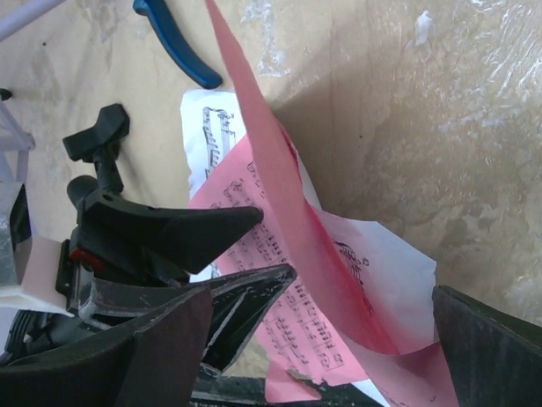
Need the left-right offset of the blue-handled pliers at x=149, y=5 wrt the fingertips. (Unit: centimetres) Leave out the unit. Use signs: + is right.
-14.0
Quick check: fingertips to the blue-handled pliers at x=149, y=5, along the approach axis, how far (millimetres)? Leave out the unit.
251
